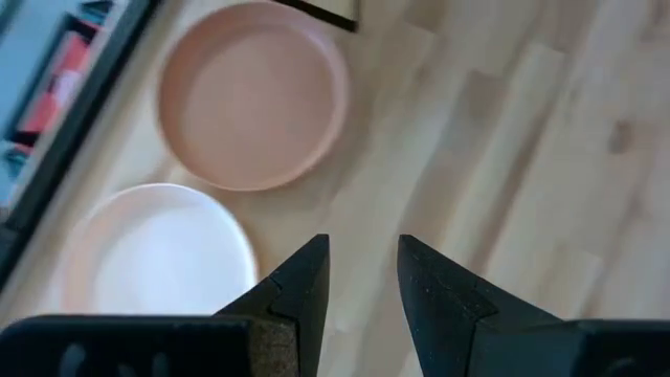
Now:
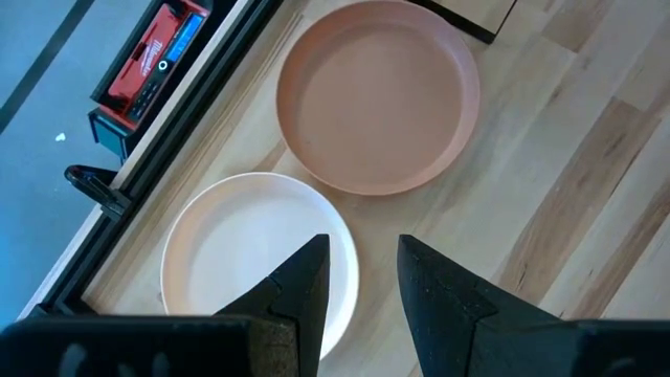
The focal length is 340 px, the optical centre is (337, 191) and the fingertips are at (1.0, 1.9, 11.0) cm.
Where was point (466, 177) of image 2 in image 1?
[349, 163]
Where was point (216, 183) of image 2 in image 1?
[107, 201]
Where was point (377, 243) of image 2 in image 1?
[275, 238]
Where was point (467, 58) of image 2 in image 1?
[335, 50]
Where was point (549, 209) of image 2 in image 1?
[426, 182]
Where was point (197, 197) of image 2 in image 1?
[89, 218]
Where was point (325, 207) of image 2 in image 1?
[219, 211]
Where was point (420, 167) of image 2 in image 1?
[304, 155]
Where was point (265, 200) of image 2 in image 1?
[159, 211]
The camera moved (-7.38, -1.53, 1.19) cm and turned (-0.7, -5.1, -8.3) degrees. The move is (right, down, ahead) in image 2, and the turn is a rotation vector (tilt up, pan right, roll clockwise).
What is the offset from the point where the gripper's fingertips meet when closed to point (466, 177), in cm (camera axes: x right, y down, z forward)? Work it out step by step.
Same point in image 1: (349, 163)
Lens distortion: small
Corrected for the turn = (349, 163) rotated by (0.7, 5.1, 8.3) degrees = (384, 163)
Shift in x = 384 - 466 = -82 px
Pixels from centre = 384 - 337 = 47 px
Depth = (focal length * move right - pixels from centre * move ahead) / shift = (340 * (-7.38) - 47 * 1.19) / (-82) = (-2509.2 - 55.93) / (-82) = -2565.13 / (-82) = 31.3 cm
Right of the camera = (x - centre x) * depth / focal length = (466 - 337) * 31.3 / 340 = 11.9 cm
Down from the camera = (y - centre y) * depth / focal length = (177 - 191) * 31.3 / 340 = -1.3 cm
Offset = (right, down, depth) - fingertips = (11.9, -1.3, 31.3) - (1.0, 1.9, 11.0) = (10.9, -3.2, 20.3) cm
Between the fingers? no
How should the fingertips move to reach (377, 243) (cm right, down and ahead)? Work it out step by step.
Same point in image 1: (275, 238)
Lens distortion: small
Corrected for the turn = (275, 238) rotated by (0.7, 5.1, 8.3) degrees = (300, 226)
Shift in x = 300 - 377 = -77 px
Pixels from centre = 300 - 337 = -37 px
Depth = (focal length * move right - pixels from centre * move ahead) / shift = (340 * (-7.38) - (-37) * 1.19) / (-77) = (-2509.2 - (-44.03)) / (-77) = -2465.17 / (-77) = 32.0 cm
Right of the camera = (x - centre x) * depth / focal length = (377 - 337) * 32.0 / 340 = 3.8 cm
Down from the camera = (y - centre y) * depth / focal length = (243 - 191) * 32.0 / 340 = 4.9 cm
Offset = (right, down, depth) - fingertips = (3.8, 4.9, 32.0) - (1.0, 1.9, 11.0) = (2.8, 3.0, 21.0) cm
Between the fingers? no
